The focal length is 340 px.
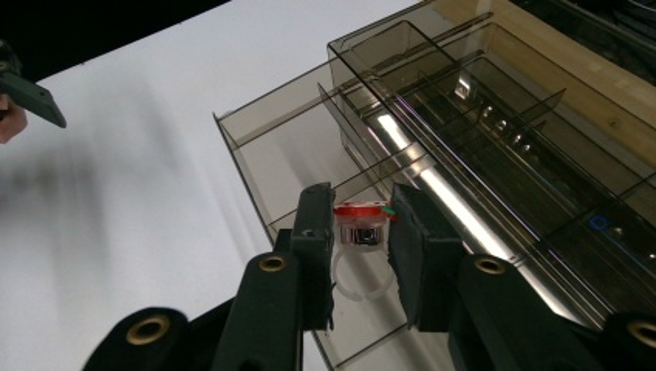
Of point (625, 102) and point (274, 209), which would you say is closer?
point (625, 102)

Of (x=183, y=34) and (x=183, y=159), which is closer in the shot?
(x=183, y=159)

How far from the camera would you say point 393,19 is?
20.4 centimetres

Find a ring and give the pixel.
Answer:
(359, 232)

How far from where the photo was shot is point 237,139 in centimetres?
20.7

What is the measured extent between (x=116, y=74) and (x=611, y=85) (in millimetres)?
459

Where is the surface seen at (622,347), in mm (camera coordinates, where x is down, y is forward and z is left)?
(25, 52, -46)

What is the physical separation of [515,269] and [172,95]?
1.228 ft

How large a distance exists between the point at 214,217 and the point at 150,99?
0.576 feet

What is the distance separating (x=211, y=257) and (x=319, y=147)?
4.98 inches

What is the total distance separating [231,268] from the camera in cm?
25.0

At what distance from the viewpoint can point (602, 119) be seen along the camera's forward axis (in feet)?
0.649

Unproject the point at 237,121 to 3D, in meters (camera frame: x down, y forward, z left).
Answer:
(-0.038, 0.199, 0.053)

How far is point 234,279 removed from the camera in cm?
24.6

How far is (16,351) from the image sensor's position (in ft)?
0.791

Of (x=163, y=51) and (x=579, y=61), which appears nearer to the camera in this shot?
(x=579, y=61)

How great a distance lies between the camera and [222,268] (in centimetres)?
25.1

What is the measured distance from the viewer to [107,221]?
0.943 ft
